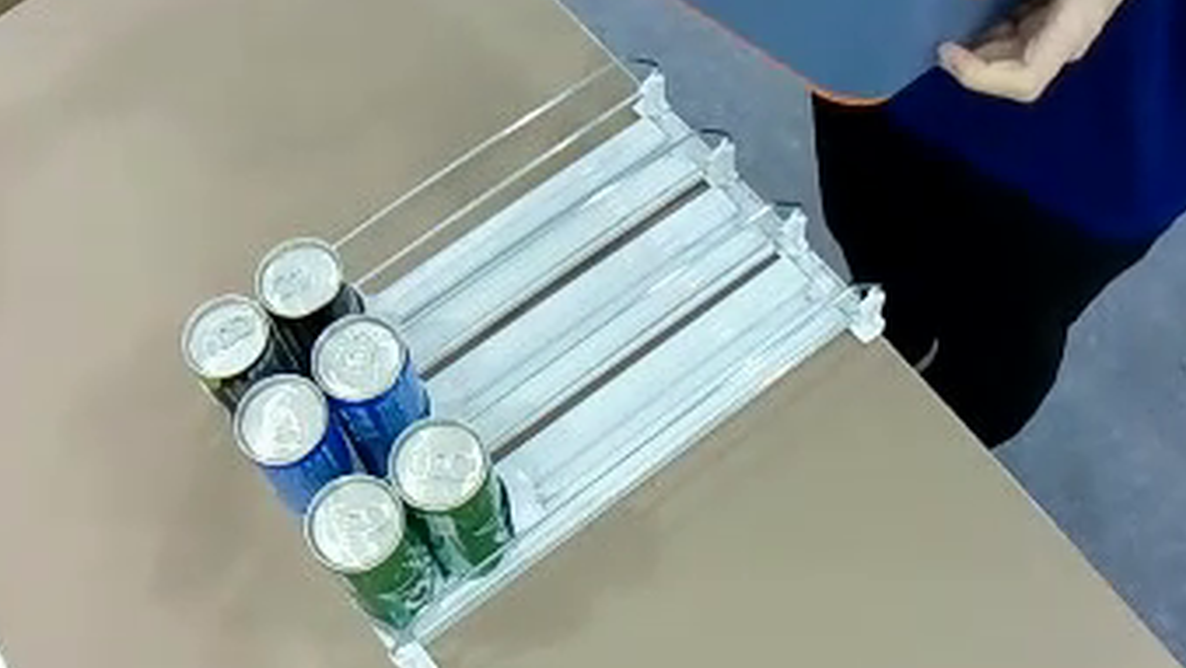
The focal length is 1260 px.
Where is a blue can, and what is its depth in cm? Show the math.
Pixel: (362, 365)
Edges: (338, 412), (411, 370)
Apparent span = √((411 − 338)² + (412 − 370)²) = 84 px
Physical span ≈ 4.5 cm
Depth = focal length × physical span ÷ apparent span = 1260 × 4.5 ÷ 84 = 67.5 cm
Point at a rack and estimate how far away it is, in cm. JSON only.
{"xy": [596, 306], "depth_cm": 82.8}
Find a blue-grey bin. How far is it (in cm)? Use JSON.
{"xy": [851, 8], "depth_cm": 54.9}
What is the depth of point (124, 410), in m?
0.800
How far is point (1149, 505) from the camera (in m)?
1.743
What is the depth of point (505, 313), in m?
0.826
